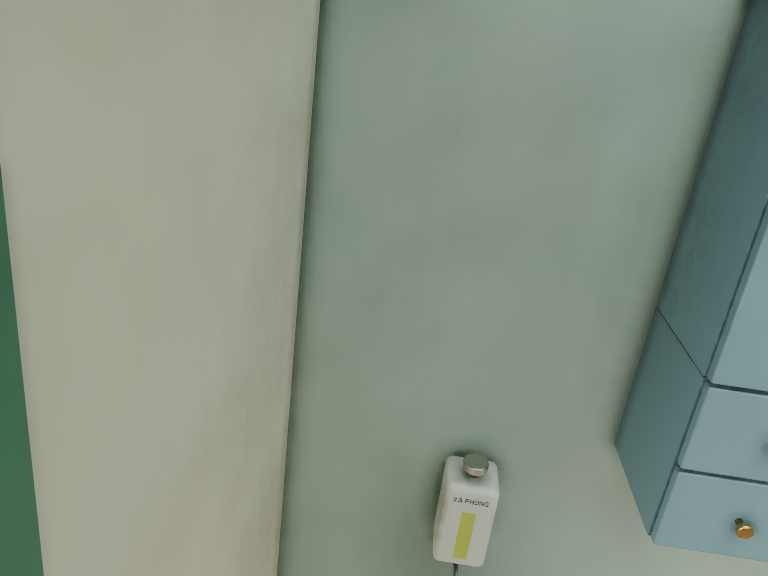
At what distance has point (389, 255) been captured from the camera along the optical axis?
107.5 cm

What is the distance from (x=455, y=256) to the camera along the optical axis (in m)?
1.066

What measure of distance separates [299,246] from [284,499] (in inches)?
20.25

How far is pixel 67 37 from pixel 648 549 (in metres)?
1.271

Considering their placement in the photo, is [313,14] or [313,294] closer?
[313,14]

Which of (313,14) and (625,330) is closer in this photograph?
(313,14)

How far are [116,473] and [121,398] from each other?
0.177ft

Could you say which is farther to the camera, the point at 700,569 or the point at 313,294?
the point at 700,569

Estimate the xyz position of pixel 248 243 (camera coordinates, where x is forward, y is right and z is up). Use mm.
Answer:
(735, -146, 48)

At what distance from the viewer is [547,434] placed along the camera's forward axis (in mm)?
1176

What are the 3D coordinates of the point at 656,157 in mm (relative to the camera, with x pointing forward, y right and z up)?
(980, 390, 187)

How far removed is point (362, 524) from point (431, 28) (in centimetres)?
88.1

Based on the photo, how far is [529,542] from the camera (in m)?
1.270

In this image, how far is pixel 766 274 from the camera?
30.85 inches

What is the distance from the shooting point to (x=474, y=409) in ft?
3.838

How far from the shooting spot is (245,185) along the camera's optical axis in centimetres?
68.8

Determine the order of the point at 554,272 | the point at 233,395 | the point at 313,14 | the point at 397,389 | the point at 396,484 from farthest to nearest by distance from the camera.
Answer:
1. the point at 396,484
2. the point at 397,389
3. the point at 554,272
4. the point at 313,14
5. the point at 233,395

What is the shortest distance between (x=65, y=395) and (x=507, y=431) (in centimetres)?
91.4

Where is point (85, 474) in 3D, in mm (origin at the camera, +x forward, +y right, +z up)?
(415, -181, -113)

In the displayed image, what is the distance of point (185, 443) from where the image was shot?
612 mm

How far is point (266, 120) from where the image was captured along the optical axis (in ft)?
2.413

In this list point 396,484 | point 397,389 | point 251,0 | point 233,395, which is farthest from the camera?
point 396,484

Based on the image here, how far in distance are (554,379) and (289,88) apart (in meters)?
0.636
